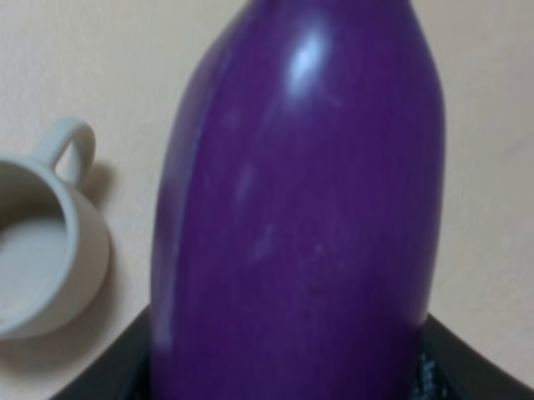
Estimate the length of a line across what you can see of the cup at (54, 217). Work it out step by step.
True span ≈ 6.3 cm
Opposite edges: (54, 124), (54, 329)
Apparent span = 329 − 124 = 205 px
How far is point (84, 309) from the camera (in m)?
0.177
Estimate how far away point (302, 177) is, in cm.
6.7
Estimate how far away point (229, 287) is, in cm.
7.0
